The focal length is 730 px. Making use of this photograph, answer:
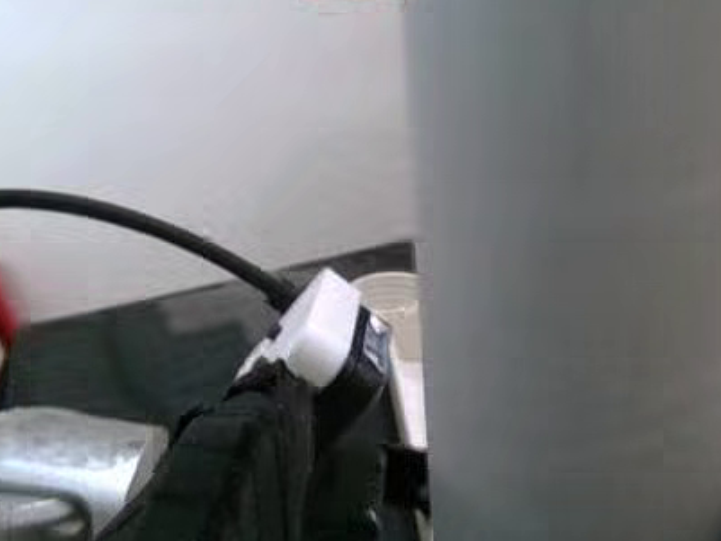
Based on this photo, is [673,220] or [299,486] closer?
[673,220]

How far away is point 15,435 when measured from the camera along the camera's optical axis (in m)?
0.228

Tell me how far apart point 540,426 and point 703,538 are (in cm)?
2.3

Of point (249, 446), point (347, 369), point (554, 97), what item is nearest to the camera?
point (554, 97)

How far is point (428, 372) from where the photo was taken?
0.071 meters

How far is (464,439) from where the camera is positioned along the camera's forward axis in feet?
0.226

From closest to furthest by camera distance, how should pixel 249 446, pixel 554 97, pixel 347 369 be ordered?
1. pixel 554 97
2. pixel 249 446
3. pixel 347 369

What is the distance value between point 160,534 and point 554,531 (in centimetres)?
3.6

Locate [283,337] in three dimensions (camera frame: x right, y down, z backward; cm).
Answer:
(-2.1, 1.9, -20.3)

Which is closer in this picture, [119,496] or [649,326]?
[649,326]

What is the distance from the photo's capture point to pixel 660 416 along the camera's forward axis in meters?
0.061

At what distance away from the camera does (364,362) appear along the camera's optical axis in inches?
7.61

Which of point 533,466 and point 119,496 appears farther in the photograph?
point 119,496

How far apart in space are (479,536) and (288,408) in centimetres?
2.8

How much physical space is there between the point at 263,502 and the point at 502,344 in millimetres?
33

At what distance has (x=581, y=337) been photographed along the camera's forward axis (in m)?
0.059

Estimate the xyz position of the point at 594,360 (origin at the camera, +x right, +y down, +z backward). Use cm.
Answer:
(2.0, 0.8, -6.0)

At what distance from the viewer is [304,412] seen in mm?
97

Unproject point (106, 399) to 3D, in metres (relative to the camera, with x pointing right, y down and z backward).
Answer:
(-0.146, 0.076, -0.438)

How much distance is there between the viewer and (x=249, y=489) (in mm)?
74

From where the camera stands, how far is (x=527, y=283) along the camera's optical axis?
59 mm
